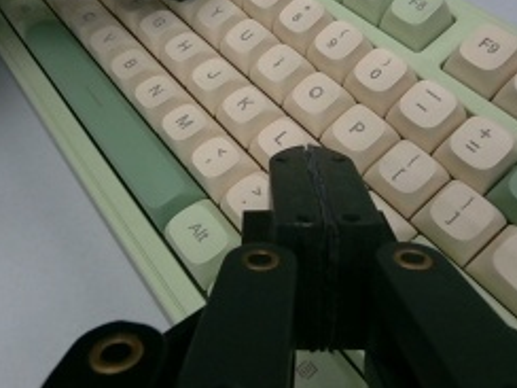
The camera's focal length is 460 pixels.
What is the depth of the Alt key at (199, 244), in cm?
12.9
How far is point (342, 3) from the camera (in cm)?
17.0
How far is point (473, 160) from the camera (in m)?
0.12
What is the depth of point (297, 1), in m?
0.16
